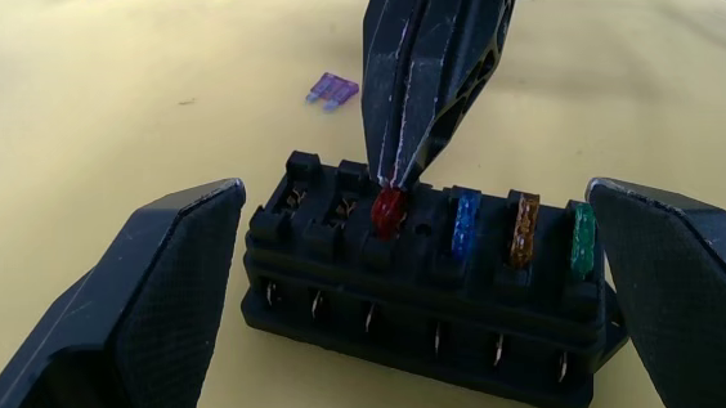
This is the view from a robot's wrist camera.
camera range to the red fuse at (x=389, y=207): 0.13 metres
